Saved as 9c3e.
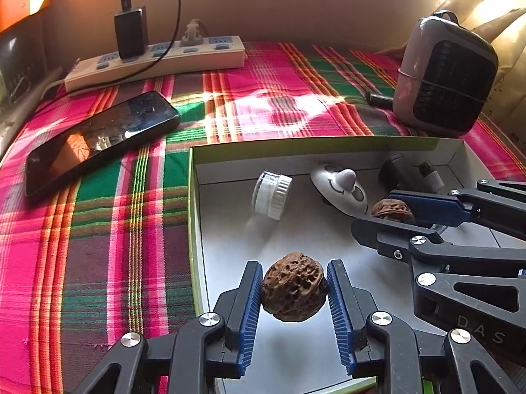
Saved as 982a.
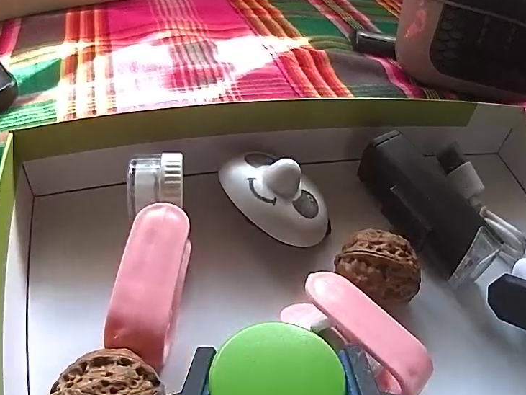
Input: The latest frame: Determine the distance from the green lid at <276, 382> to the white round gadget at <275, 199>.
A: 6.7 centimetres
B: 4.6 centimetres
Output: A: 6.7 centimetres
